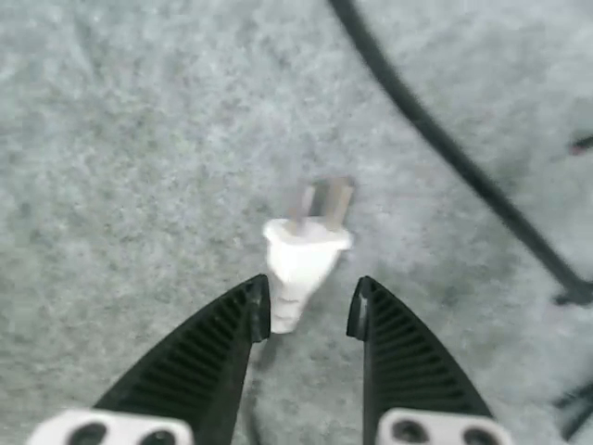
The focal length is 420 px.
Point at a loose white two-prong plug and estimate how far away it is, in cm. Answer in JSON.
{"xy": [298, 257], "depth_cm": 12.2}
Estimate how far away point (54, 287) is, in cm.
13.7
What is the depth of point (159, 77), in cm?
11.0
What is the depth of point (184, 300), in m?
0.142
